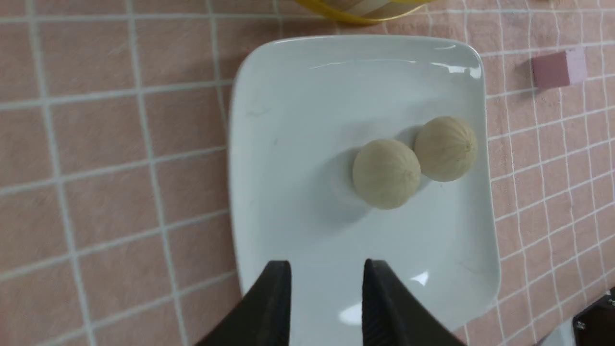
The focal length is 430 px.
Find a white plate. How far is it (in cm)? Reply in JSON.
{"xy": [334, 92], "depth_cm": 31.6}
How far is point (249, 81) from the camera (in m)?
0.269
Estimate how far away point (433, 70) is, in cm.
36.2
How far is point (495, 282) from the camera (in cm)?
38.4
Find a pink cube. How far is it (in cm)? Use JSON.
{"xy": [560, 67], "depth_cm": 43.2}
